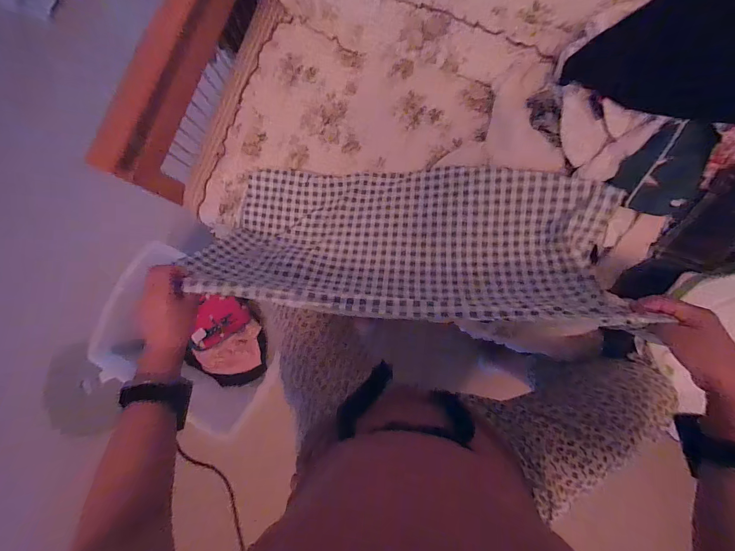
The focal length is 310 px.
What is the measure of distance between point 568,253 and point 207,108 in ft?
2.602

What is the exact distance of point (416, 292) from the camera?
563 mm

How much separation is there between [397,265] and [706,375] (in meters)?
0.427

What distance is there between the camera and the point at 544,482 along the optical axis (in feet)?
1.553

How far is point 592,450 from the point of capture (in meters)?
0.491

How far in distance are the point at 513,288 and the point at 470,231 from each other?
0.129 meters

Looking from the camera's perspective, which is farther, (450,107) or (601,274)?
(450,107)

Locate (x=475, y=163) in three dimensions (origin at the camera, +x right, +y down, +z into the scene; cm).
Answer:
(21.0, -21.7, 61.2)

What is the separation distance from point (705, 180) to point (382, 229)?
47.6cm

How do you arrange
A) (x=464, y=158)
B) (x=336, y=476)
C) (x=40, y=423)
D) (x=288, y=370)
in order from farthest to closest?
(x=40, y=423), (x=464, y=158), (x=288, y=370), (x=336, y=476)

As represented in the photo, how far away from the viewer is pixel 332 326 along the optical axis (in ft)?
1.823

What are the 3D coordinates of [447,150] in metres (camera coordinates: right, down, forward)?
(0.165, -0.259, 0.651)

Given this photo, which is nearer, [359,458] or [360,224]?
[359,458]

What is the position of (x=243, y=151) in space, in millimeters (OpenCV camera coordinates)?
(-263, -265, 668)

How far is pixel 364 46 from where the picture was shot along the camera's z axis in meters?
0.674

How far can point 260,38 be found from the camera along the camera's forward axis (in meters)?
0.700

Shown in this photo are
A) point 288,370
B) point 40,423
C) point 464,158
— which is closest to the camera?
point 288,370

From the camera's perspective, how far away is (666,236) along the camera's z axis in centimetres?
49.9

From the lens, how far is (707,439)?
13.78 inches

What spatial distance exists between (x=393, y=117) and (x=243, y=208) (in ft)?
1.215

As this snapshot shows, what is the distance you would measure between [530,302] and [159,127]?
74.6 cm

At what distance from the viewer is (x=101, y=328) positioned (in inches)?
30.69

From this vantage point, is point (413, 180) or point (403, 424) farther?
point (413, 180)
